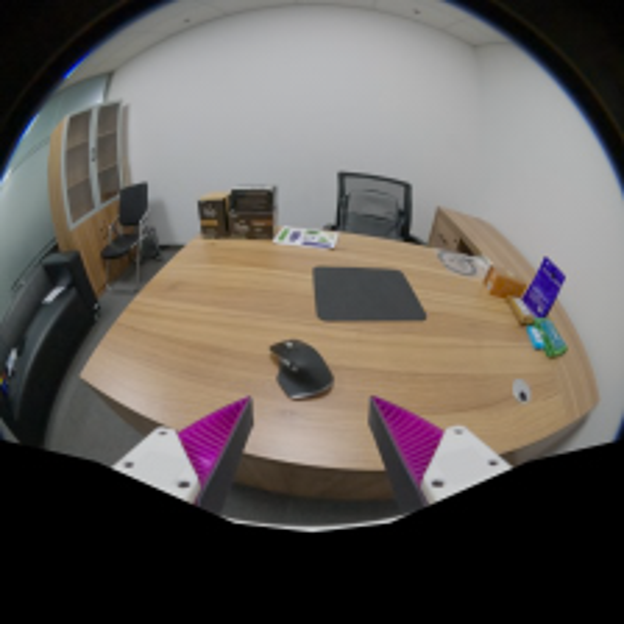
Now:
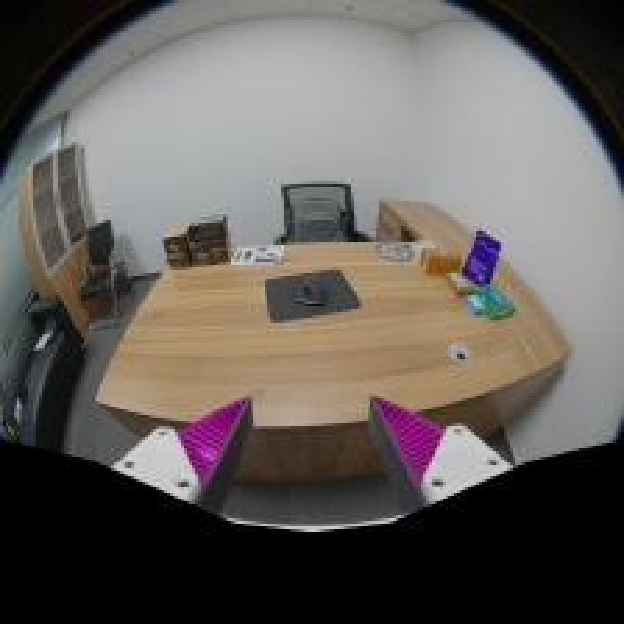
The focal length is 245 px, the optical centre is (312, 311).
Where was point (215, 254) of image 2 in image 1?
[257, 229]
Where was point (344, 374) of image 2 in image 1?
[403, 404]
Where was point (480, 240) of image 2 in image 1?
[545, 268]
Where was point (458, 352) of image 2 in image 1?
[520, 391]
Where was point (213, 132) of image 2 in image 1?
[269, 108]
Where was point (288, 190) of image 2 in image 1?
[344, 178]
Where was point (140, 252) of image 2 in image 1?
[174, 220]
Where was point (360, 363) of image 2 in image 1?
[424, 391]
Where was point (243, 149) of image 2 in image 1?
[299, 130]
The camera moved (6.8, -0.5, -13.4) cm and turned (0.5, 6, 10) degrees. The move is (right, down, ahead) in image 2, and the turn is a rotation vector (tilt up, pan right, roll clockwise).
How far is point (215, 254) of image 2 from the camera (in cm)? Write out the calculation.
Same point in image 1: (257, 229)
Lens distortion: too large to triangulate
Estimated depth ≈ 84.6 cm
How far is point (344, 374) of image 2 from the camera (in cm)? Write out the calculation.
Same point in image 1: (403, 404)
Lens distortion: too large to triangulate
Estimated depth ≈ 50.8 cm
